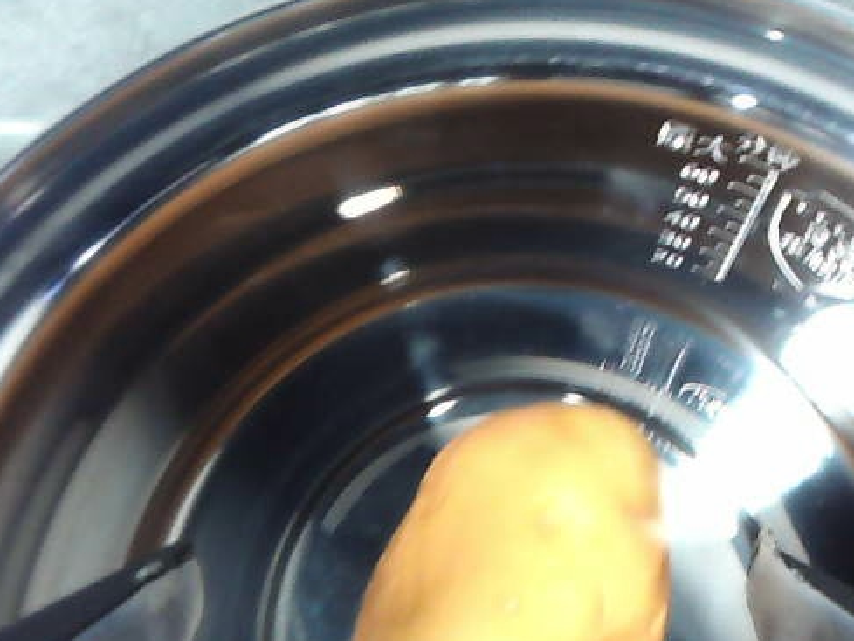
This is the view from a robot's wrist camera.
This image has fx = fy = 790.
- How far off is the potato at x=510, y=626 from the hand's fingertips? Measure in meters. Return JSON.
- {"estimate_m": 0.014}
